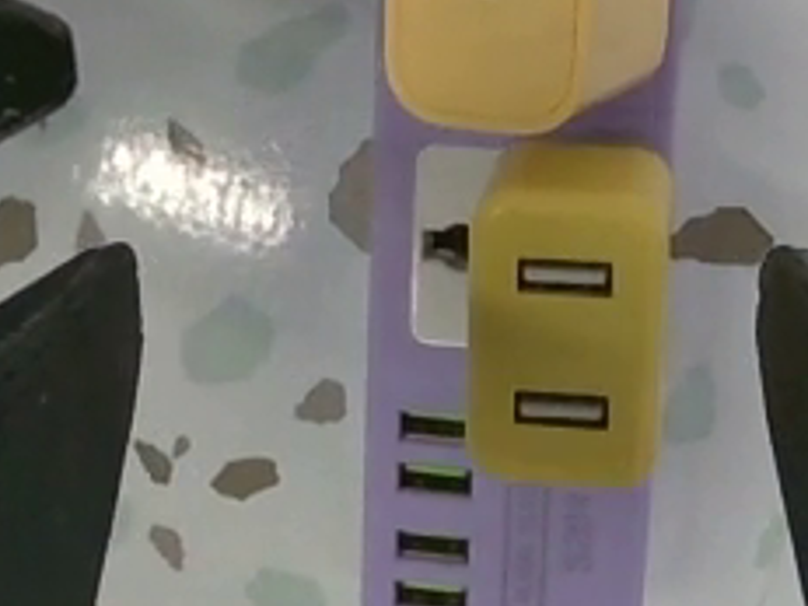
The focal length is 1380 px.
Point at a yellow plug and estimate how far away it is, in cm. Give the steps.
Position in the image: (575, 215)
Edge pixels: (565, 485), (571, 145)
Size in the image = √((571 - 565)² + (485 - 145)²) = 340 px
Real size ≈ 4.7 cm
Distance = focal length × real size / size in the image = 1380 × 4.7 / 340 = 19.1 cm
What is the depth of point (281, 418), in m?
0.27
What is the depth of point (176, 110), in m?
0.26
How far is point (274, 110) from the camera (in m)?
0.26
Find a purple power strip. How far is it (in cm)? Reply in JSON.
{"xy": [550, 576], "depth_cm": 23.3}
